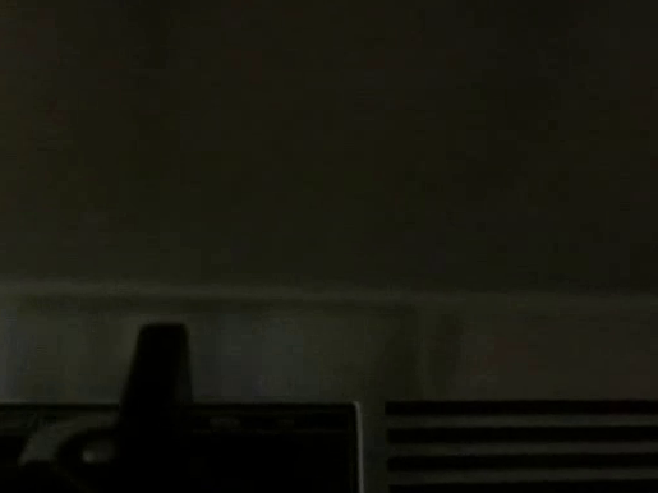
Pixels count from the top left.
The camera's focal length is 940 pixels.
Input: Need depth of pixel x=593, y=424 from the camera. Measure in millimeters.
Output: I'd say 239mm.
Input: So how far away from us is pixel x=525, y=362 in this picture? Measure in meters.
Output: It's roughly 0.24m from the lens.
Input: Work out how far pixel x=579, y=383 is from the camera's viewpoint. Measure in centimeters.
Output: The camera is 24cm from pixel x=579, y=383.
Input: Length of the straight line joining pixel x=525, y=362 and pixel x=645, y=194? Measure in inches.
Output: The distance is about 2in.
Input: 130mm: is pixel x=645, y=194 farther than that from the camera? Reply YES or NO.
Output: YES
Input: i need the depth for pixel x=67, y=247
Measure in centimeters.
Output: Close to 20cm.
